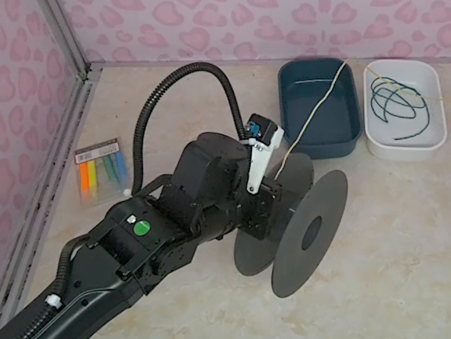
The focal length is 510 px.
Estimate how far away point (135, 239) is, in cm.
48.7
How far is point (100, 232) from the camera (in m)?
0.490
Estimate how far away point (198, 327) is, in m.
0.848
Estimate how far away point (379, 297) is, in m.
0.878
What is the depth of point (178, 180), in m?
0.529
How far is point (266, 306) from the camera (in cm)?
87.0
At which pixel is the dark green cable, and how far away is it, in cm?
(425, 101), 115.0 cm
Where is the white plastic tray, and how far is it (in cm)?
(405, 113), 112.0 cm
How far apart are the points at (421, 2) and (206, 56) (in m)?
0.527
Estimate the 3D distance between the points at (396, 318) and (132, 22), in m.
0.836
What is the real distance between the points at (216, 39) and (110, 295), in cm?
82.9
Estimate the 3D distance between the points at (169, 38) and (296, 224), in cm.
71.4
